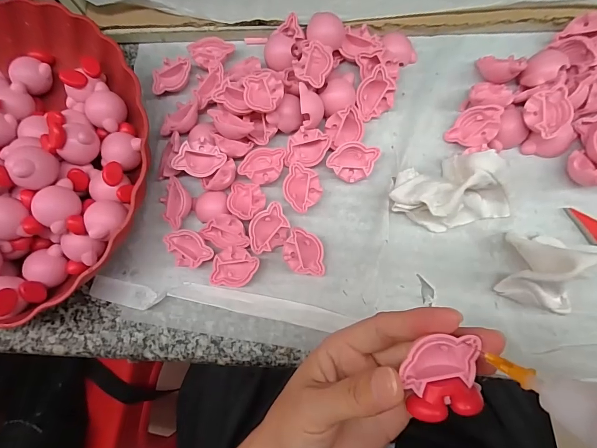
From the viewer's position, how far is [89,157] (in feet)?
0.811

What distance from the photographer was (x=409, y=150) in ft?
0.856

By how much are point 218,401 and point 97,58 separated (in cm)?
33.8

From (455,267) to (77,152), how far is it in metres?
0.277

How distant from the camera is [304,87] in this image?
9.62 inches

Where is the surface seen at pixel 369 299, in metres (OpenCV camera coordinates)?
(0.048, 0.051, 0.238)

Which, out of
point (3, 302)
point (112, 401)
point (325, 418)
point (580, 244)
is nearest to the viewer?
point (325, 418)

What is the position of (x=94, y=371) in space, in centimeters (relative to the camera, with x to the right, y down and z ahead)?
(-30.3, 21.8, 50.5)

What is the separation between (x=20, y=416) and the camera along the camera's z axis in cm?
44.8

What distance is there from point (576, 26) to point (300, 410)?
0.318m

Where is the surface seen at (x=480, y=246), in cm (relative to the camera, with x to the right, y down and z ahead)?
(12.7, 1.6, 24.8)

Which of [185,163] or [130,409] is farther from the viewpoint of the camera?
[130,409]

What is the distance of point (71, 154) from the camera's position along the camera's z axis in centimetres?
23.9

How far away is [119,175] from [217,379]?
0.771 feet

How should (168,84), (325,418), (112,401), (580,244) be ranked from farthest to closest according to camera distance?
(112,401)
(168,84)
(580,244)
(325,418)

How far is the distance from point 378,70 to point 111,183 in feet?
0.683

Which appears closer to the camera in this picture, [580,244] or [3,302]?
[3,302]

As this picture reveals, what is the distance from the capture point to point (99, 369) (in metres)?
0.503

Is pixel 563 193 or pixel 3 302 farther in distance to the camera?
pixel 563 193

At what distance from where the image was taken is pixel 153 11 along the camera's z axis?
0.281m

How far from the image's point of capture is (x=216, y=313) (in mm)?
253

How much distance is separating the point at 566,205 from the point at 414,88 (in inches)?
5.32

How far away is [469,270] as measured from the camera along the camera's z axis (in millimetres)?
245
